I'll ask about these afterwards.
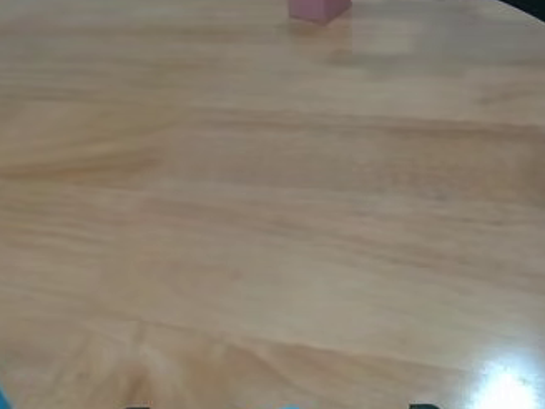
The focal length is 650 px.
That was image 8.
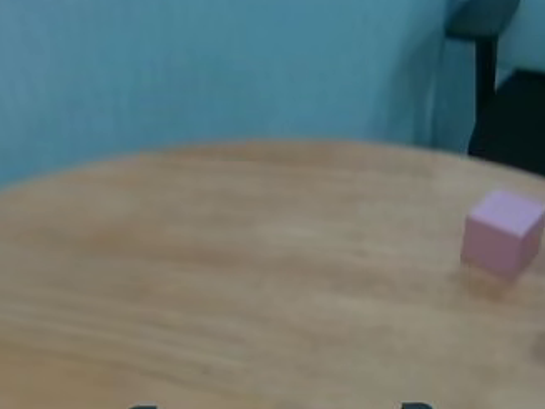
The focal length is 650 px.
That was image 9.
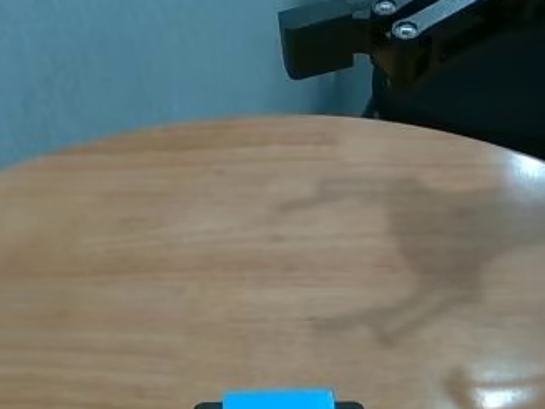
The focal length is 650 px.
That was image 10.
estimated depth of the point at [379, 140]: 41.8 centimetres
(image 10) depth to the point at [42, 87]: 57.3 centimetres
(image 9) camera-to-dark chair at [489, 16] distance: 111.0 centimetres
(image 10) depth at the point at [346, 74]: 141.4 centimetres
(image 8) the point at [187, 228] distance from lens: 28.7 centimetres
